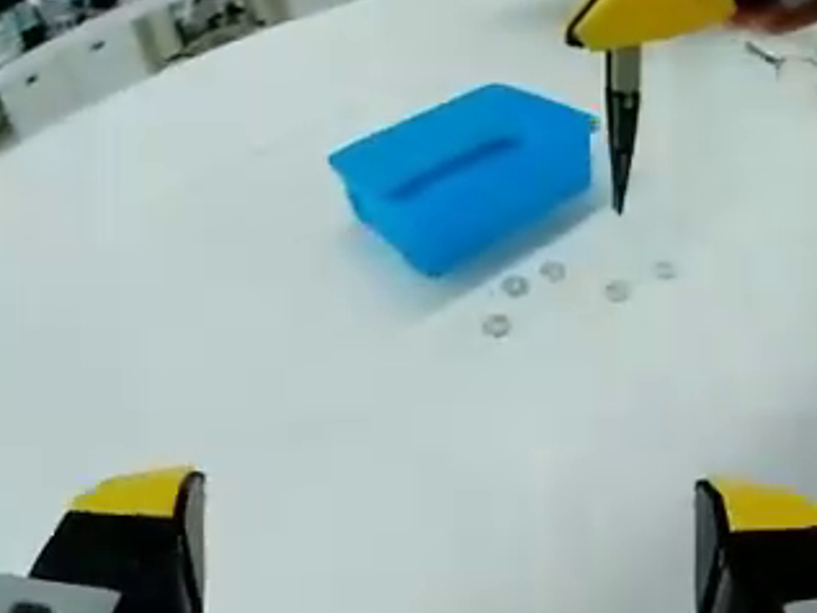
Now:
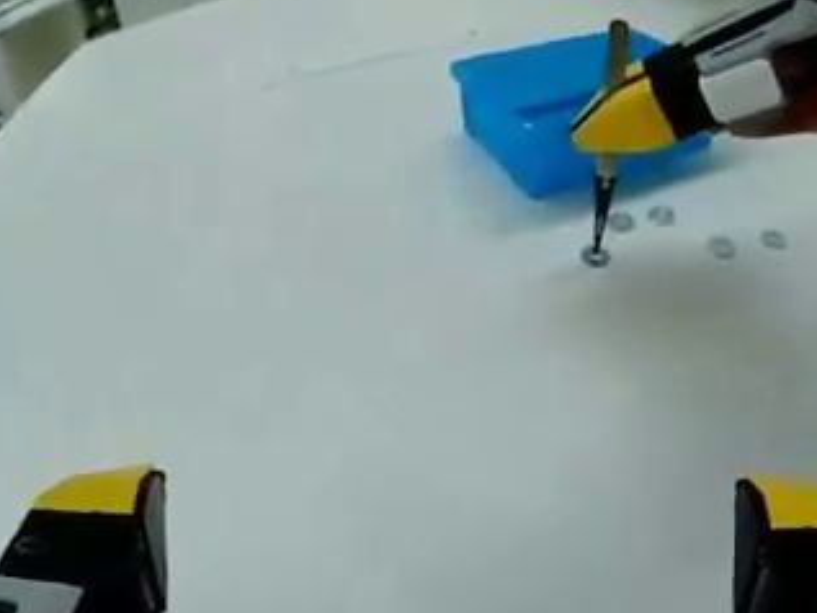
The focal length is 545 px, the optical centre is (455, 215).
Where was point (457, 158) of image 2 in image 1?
[355, 246]
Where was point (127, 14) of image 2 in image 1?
[20, 119]
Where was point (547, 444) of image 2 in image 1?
[488, 504]
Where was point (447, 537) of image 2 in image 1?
[421, 601]
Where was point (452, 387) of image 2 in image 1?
[394, 470]
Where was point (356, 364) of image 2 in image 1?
[306, 465]
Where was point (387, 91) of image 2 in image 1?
[280, 183]
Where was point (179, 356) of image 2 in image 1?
hidden
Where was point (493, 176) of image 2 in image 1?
[393, 257]
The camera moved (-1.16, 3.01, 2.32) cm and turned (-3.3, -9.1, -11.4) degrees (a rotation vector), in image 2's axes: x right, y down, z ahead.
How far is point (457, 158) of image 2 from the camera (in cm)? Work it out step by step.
Same point in image 1: (355, 246)
Lens distortion: small
Corrected for the turn = (355, 246) rotated by (3.3, 9.1, 11.4) degrees = (441, 203)
Parallax in y = 203 - 158 = 45 px
Pixels from centre = 203 - 215 = -12 px
Depth = (focal length * move down - pixels from centre * move ahead) / parallax = (545 * 3.01 - (-12) * 2.32) / 45 = (1640.45 - (-27.84)) / 45 = 1668.29 / 45 = 37.1 cm
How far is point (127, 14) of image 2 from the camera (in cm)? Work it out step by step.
Same point in image 1: (20, 119)
Lens distortion: too large to triangulate
Depth ~ 221.3 cm
